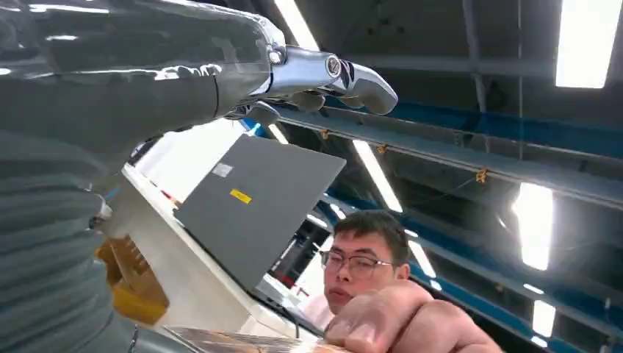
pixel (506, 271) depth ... 352.1cm
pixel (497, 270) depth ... 356.3cm
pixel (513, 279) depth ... 343.8cm
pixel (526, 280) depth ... 338.6cm
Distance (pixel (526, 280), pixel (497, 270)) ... 29.1cm
